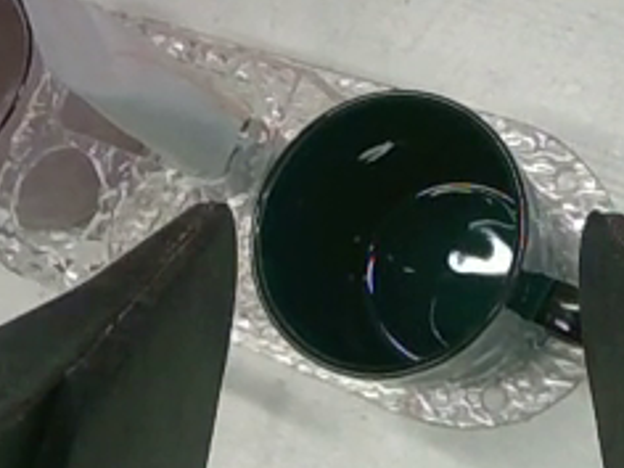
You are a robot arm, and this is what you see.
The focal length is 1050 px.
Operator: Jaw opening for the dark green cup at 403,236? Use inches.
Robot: ~3.5 in
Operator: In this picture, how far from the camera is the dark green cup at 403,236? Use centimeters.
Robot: ~38.9 cm
